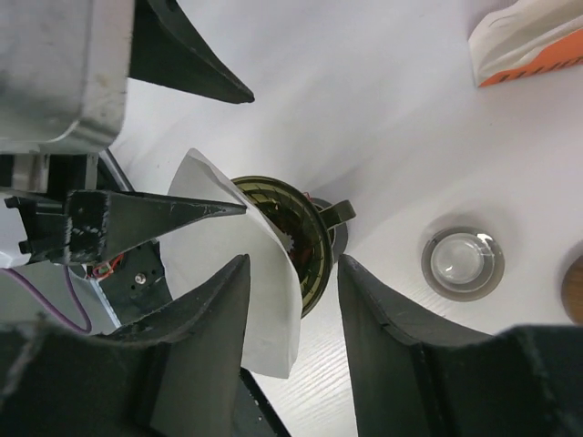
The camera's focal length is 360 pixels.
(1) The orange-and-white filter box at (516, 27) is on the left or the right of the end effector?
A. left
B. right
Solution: B
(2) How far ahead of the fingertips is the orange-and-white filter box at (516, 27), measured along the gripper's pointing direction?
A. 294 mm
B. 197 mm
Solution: A
